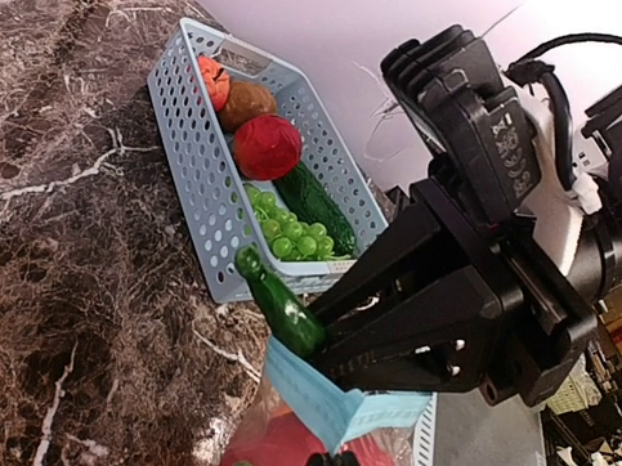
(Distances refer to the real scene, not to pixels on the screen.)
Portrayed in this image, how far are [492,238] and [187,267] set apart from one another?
0.875 ft

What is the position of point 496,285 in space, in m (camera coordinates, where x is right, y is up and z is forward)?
(0.062, -0.017, 0.139)

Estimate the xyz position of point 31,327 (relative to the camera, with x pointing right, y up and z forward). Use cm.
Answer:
(-17.3, -5.8, 23.2)

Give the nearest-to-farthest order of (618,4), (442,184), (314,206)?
(442,184), (314,206), (618,4)

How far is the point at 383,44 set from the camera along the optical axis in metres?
0.701

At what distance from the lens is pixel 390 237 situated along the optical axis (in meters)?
0.166

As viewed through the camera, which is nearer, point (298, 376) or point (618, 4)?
point (298, 376)

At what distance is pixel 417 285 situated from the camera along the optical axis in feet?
0.550

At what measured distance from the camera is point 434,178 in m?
0.178

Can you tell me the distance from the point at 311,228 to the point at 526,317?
0.305m

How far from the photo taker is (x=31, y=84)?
1.061 feet

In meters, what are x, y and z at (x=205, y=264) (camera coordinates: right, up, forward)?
(-0.087, -0.026, 0.359)

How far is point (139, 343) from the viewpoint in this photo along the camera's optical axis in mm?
286

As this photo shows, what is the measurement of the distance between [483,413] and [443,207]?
0.549m

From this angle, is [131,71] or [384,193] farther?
[384,193]

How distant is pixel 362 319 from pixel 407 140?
26.32 inches

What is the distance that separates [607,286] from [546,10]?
64.6 cm

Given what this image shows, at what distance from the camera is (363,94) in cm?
75.5

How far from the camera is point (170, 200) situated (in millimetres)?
386

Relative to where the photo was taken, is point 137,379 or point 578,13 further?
point 578,13

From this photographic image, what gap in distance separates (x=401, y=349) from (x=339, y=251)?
0.326m

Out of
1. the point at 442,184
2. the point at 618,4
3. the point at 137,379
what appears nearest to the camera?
the point at 442,184

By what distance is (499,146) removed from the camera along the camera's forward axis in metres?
0.100
